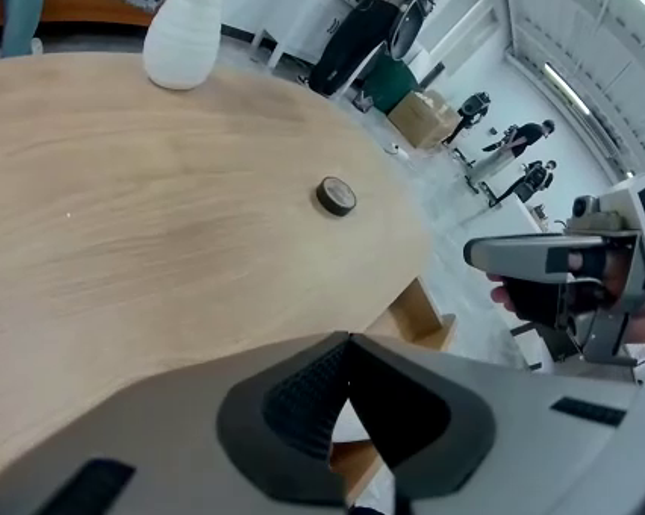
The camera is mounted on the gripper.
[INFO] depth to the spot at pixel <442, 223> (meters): 1.73
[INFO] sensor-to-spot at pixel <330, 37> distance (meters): 1.37
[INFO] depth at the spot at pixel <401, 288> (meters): 0.31
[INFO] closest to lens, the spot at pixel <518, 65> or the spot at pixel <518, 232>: spot at pixel <518, 232>
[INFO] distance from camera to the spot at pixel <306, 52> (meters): 1.45
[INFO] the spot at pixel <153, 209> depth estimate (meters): 0.18
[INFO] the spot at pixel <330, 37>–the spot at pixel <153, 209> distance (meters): 2.12
